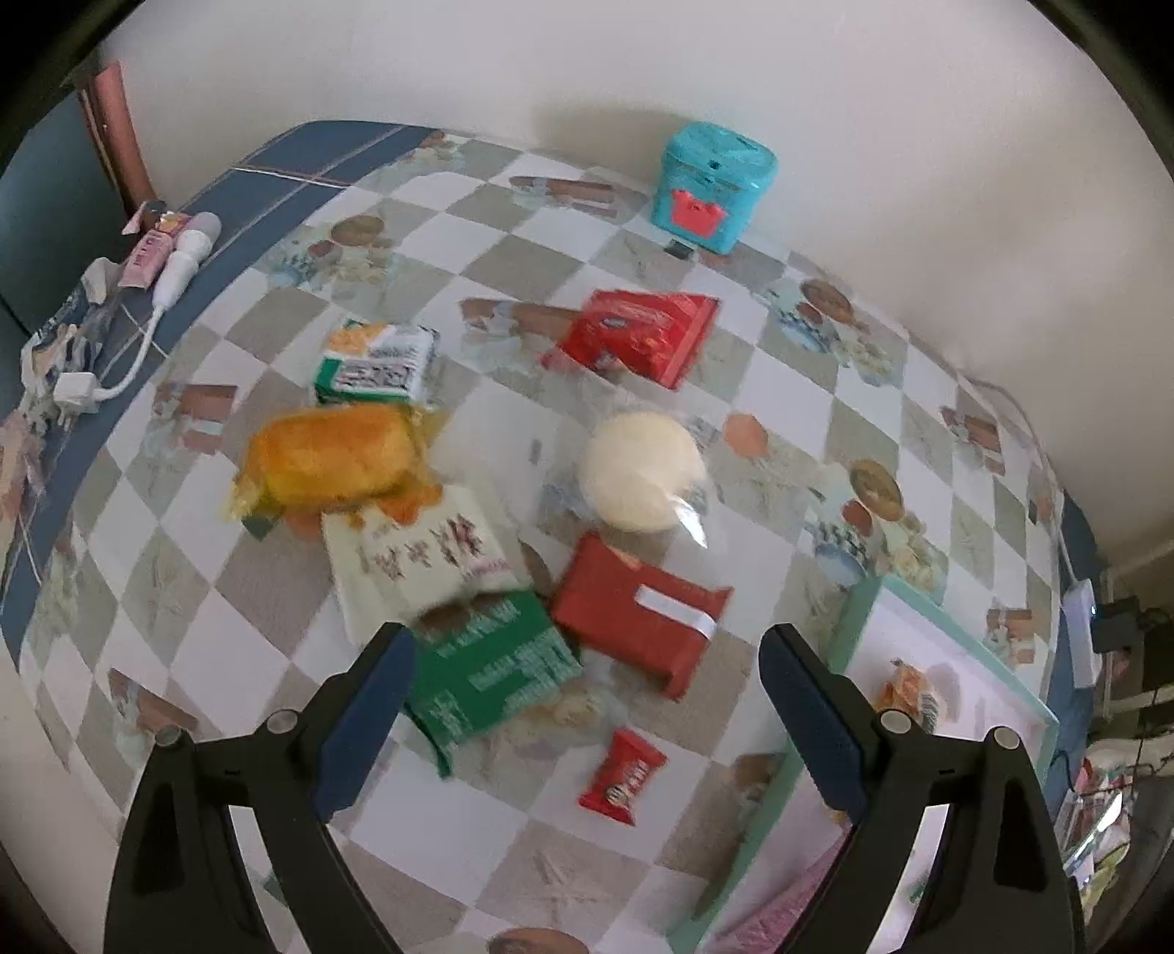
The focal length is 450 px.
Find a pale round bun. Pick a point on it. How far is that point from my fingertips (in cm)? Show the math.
Where the fingertips would meet: pixel (584, 622), depth ≈ 13.1 cm
Pale round bun: pixel (642, 461), depth ≈ 19.6 cm
Forward = object depth - fingertip depth = 19.6 - 13.1 = 6.5 cm
Right of the fingertips ≈ 2.5 cm
Down from the fingertips ≈ -5.3 cm
Total distance = √(forward² + right² + down²) = √(6.5² + 2.5² + (-5.3)²) = 8.8 cm
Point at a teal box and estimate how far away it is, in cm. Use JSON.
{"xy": [715, 177], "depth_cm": 24.6}
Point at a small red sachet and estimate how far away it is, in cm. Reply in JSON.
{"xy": [633, 759], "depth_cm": 17.6}
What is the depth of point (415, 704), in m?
0.159
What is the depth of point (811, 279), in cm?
32.6
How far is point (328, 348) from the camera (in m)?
0.206
